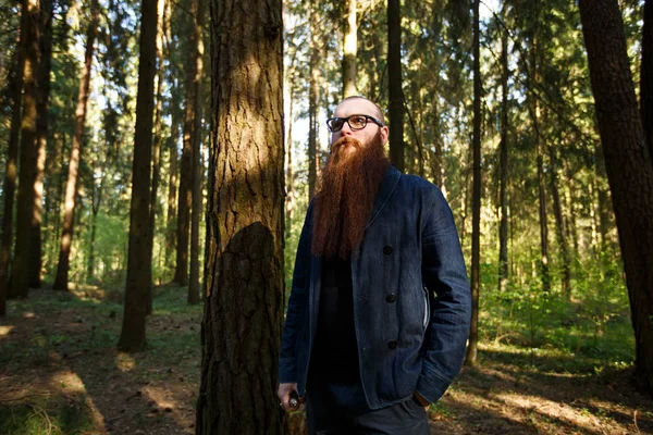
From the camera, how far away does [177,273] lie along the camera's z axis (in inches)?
781

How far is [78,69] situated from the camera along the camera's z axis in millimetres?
16688

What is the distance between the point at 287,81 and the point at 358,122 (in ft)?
67.5

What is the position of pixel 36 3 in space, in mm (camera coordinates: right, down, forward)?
(-6269, -4623, 9562)

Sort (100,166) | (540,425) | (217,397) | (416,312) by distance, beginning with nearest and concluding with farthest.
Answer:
1. (416,312)
2. (217,397)
3. (540,425)
4. (100,166)

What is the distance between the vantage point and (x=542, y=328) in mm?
11398

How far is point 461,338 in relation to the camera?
1.65 metres

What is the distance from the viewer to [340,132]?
212 cm

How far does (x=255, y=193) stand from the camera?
10.4 ft

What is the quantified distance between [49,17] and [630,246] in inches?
505

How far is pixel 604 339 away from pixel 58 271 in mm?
16697

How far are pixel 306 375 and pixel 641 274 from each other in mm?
5825

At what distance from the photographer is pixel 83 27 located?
1334 centimetres

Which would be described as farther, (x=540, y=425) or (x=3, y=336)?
(x=3, y=336)

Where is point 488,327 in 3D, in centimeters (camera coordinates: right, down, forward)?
(442, 302, 1211)

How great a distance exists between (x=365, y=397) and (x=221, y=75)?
2509 mm

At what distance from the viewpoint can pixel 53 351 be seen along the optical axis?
316 inches

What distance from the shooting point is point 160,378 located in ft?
23.7

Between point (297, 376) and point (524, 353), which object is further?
point (524, 353)

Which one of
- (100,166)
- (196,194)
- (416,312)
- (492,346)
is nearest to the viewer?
(416,312)

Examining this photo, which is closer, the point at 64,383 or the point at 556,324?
the point at 64,383

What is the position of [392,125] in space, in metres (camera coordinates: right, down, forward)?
(1.09, -1.52, 7.32)

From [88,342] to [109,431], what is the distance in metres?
4.45
